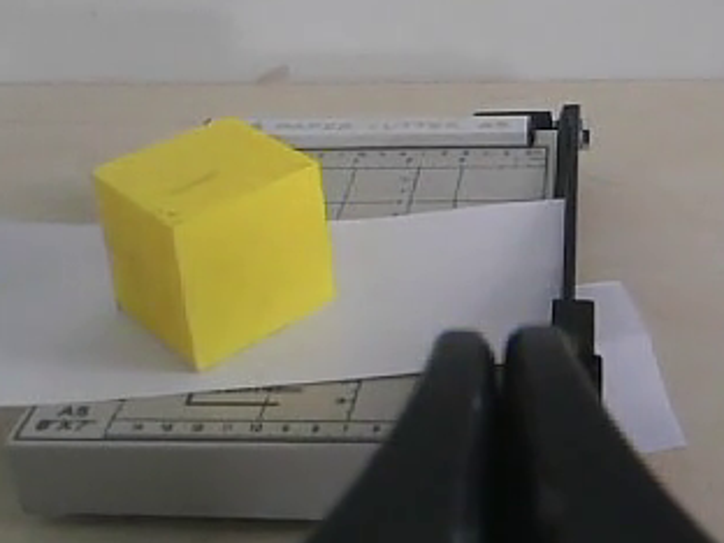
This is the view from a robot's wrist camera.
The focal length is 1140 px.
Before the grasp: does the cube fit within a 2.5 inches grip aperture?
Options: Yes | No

No

